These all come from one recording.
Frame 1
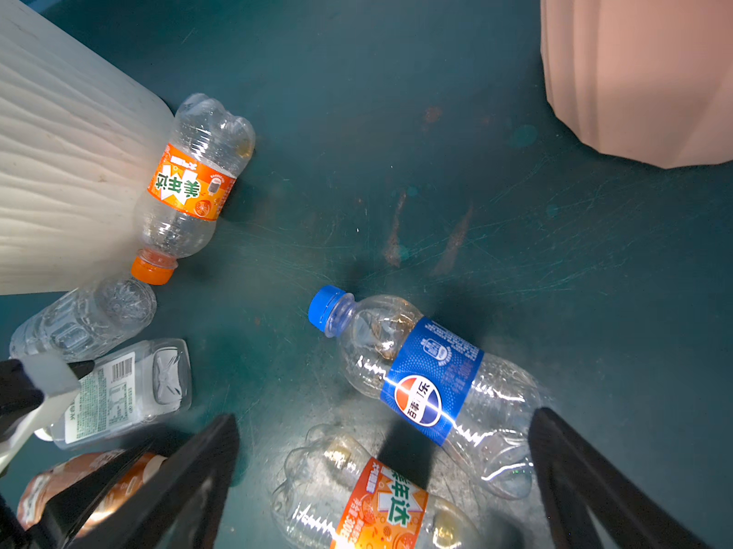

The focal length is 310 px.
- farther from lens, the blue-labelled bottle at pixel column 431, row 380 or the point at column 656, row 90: the blue-labelled bottle at pixel column 431, row 380
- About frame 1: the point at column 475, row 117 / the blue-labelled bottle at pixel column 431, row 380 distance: 17.8 cm
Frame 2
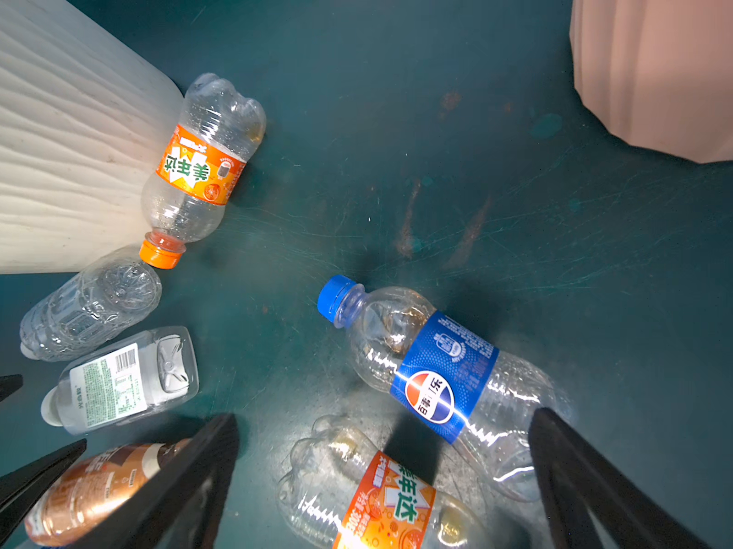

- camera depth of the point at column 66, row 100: 20.8 cm
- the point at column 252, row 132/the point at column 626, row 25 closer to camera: the point at column 626, row 25
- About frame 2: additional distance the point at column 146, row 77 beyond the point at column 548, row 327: 8.2 cm
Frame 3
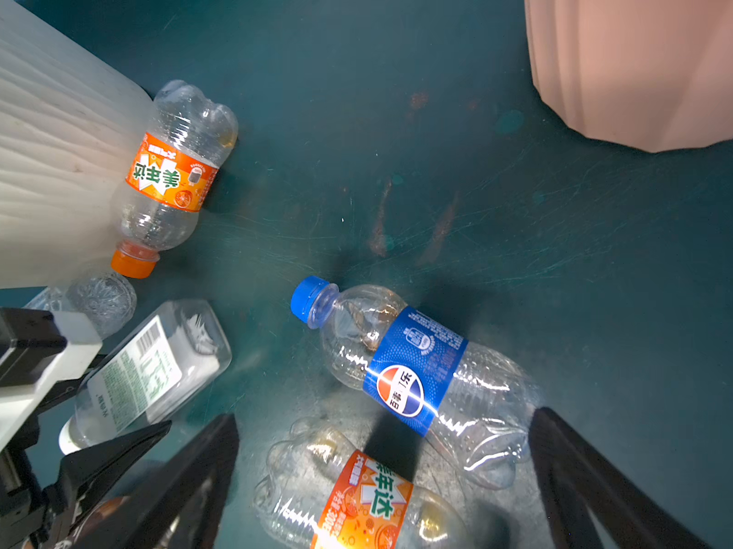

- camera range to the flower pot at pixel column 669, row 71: 10.4 cm
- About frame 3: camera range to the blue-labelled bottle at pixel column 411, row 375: 16.6 cm
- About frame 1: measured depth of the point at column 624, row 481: 6.7 cm
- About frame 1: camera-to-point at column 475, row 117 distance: 22.2 cm
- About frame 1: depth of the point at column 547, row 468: 8.8 cm
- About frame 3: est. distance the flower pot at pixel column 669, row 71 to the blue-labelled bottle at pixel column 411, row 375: 15.8 cm
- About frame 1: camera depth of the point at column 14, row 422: 19.2 cm
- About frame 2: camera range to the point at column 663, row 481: 17.6 cm
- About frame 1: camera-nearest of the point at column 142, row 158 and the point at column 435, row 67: the point at column 435, row 67
